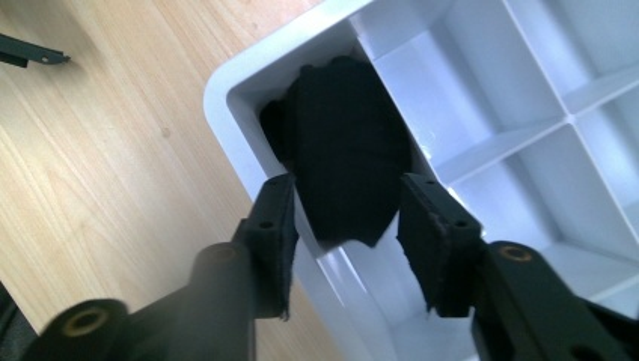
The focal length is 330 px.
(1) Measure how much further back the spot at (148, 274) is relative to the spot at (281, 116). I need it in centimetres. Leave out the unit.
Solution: 5.2
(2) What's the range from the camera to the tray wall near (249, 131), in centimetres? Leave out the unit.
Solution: 12.8
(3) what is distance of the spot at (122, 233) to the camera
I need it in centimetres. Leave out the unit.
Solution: 20.9
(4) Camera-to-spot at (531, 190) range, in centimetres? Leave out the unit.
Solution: 18.8
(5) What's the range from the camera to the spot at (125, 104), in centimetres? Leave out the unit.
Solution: 20.3
